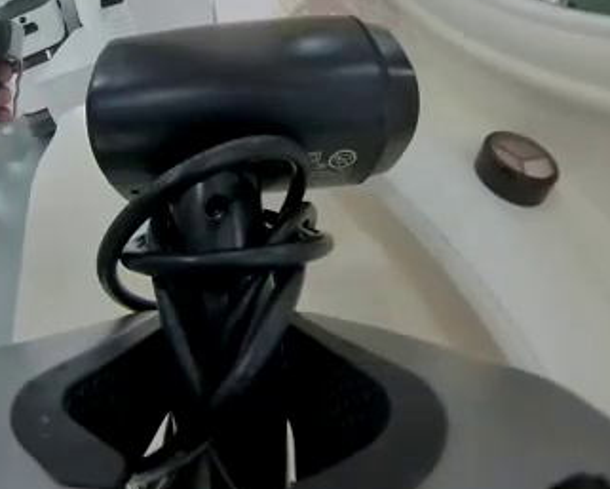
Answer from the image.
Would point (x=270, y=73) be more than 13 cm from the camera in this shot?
Nope
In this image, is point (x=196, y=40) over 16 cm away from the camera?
Nope
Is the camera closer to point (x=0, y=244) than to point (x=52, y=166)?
Nope
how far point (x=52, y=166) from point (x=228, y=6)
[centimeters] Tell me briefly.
Straight line: 59.9 cm.
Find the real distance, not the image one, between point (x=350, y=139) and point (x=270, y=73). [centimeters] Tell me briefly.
Approximately 3.5 cm.
